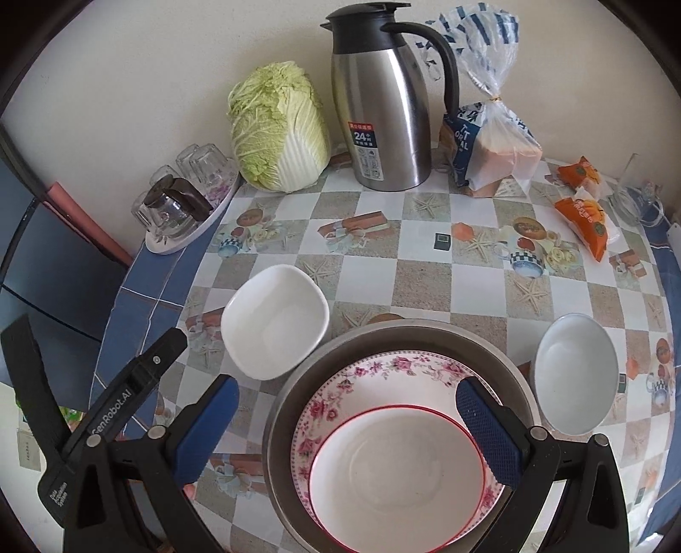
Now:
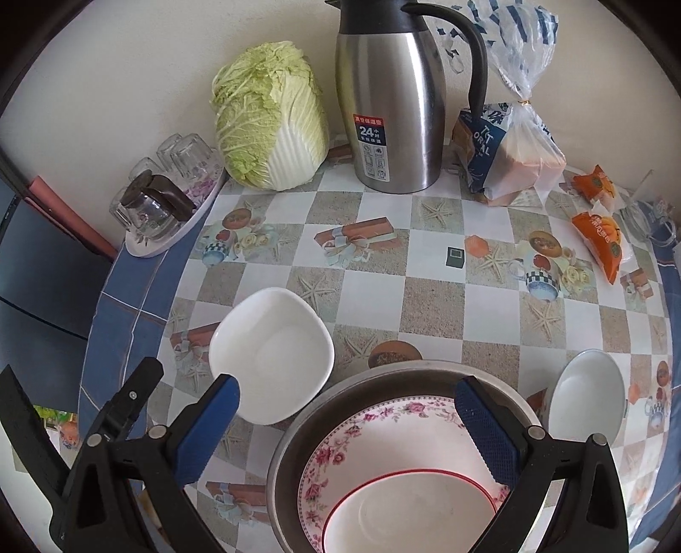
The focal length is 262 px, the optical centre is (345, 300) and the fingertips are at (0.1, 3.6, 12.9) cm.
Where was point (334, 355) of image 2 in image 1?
[330, 320]
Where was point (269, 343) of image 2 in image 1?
[274, 320]
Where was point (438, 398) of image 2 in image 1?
[422, 352]
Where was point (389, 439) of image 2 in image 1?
[379, 396]
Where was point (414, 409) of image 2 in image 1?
[401, 365]
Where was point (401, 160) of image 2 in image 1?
[391, 160]
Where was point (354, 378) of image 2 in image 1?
[346, 335]
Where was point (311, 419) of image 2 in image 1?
[308, 373]
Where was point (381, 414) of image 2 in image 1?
[371, 370]
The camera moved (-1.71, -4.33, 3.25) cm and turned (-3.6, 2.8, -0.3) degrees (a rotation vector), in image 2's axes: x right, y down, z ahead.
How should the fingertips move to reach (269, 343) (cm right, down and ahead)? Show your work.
In image 1: (274, 320)
Lens distortion: small
With the camera's turn undone = (274, 320) rotated by (3.6, -2.8, 0.3) degrees = (260, 303)
Parallax in y = 303 − 343 = -40 px
Pixels from centre = 303 − 300 = 3 px
Depth = (focal length × move down − pixels from centre × move ahead) ÷ parallax = (262 × (-4.33) − 3 × 3.25) ÷ (-40) = (-1134.46 − 9.75) ÷ (-40) = -1144.21 ÷ (-40) = 28.6 cm
Right of the camera ≈ -8.6 cm
Down from the camera ≈ 4.9 cm
From the fingertips = (right, down, depth) − fingertips = (-8.6, 4.9, 28.6) − (0.1, 3.6, 12.9) = (-8.7, 1.3, 15.7) cm
Is that point where the fingertips would close? no
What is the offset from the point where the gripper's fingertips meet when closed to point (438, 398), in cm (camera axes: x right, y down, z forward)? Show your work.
In image 1: (422, 352)
Lens distortion: too large to triangulate
Depth ≈ 17.8 cm
Right of the camera ≈ 7.0 cm
Down from the camera ≈ 7.4 cm
From the fingertips = (right, down, depth) − fingertips = (7.0, 7.4, 17.8) − (0.1, 3.6, 12.9) = (6.9, 3.8, 4.9) cm
Is that point where the fingertips would close? no
